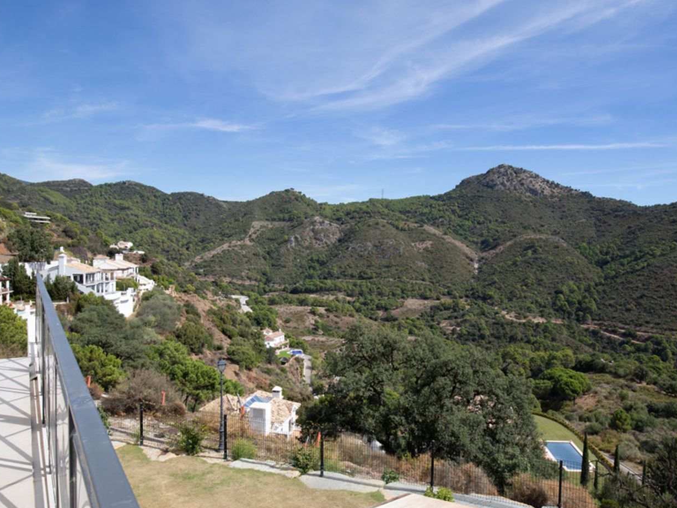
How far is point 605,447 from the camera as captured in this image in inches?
880

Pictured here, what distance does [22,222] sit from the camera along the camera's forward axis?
36.8 m

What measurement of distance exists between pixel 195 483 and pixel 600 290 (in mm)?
57283

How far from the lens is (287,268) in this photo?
7923cm

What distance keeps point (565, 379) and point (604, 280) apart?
2996 cm

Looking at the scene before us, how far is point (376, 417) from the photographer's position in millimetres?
16536

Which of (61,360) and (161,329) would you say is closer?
(61,360)

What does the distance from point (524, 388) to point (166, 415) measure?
36.2 feet

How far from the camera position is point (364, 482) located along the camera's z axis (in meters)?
8.88

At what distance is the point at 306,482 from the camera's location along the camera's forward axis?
336 inches

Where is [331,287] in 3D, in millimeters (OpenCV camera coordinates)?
(-828, 5060, 70720)

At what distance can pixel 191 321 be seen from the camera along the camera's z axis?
33.5 m

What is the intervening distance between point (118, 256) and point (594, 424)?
4028cm

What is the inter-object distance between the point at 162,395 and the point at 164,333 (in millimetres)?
18066

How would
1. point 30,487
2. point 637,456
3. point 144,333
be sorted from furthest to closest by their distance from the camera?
point 144,333, point 637,456, point 30,487

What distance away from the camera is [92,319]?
2384 centimetres

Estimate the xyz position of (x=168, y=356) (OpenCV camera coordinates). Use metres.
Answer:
(-7.44, 4.60, 21.95)

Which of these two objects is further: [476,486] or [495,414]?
[495,414]

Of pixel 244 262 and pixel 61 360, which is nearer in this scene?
pixel 61 360

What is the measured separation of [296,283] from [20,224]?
44.0m

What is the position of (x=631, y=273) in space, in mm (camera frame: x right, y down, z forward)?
(34648, 2319, 53333)

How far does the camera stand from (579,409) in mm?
30096

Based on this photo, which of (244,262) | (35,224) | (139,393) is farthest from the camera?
(244,262)
